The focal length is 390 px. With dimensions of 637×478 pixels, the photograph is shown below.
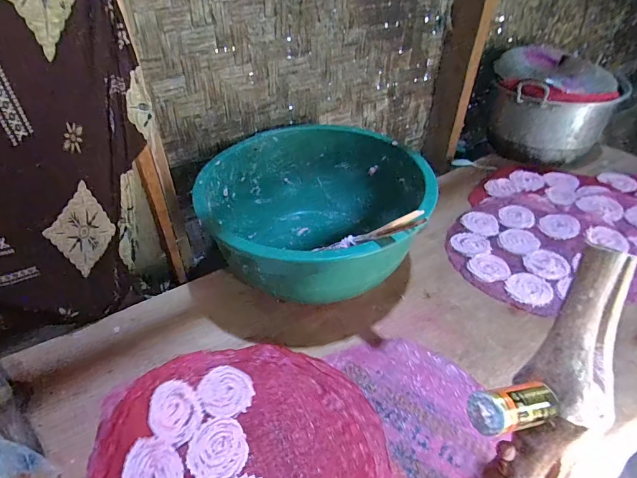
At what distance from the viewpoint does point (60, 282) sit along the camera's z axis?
25.51 inches

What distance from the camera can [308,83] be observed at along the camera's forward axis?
924 mm

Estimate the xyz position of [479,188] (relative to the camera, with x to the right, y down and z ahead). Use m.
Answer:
(0.408, -0.128, 1.031)

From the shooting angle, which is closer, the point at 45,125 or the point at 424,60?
the point at 45,125

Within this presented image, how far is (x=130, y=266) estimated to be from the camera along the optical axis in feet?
2.35

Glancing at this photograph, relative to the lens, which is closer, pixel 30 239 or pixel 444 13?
pixel 30 239

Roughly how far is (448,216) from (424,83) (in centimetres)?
40.0

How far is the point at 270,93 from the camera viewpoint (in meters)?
0.88

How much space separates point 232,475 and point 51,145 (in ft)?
1.72

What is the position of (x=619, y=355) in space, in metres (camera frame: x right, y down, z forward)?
(0.465, 0.180, 0.640)

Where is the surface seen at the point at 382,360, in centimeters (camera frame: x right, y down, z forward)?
(10.3, 19.9, 65.1)

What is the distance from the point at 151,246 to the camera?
0.85m

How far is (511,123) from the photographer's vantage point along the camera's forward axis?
1.08 m

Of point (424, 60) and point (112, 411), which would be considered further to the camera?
point (424, 60)

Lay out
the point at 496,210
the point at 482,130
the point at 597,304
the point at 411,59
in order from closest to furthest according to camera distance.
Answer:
the point at 597,304
the point at 496,210
the point at 411,59
the point at 482,130

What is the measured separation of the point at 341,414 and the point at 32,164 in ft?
1.89

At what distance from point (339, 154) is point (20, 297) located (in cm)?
69.0

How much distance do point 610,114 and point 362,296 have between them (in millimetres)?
808

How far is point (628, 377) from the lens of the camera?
2.006ft

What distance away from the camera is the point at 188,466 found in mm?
500

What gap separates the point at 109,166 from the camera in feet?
2.04

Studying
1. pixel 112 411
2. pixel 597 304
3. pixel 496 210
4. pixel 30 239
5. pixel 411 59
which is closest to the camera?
pixel 597 304

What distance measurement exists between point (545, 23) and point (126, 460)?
4.948 ft
